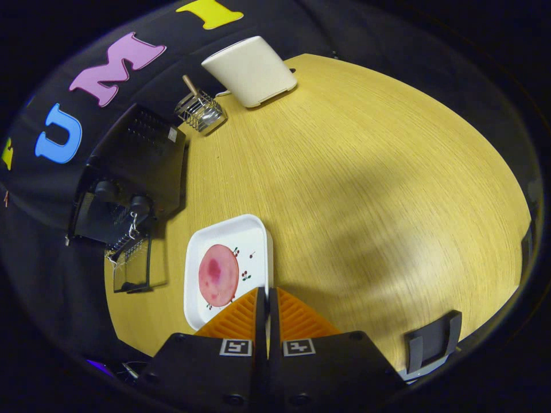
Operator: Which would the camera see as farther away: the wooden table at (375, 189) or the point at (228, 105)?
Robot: The point at (228, 105)
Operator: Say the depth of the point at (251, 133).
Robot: 306 mm
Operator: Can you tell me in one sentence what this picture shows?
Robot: A gripper with orange fingers reaches over a wooden table holding a white tray with a pink round design, a black toaster oven, a small wire basket and a white appliance, with colorful letters on the black cloth behind.
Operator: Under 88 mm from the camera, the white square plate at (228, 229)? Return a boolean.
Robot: False
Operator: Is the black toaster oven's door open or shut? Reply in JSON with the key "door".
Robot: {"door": "open"}
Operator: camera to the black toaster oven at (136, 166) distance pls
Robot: 230 mm
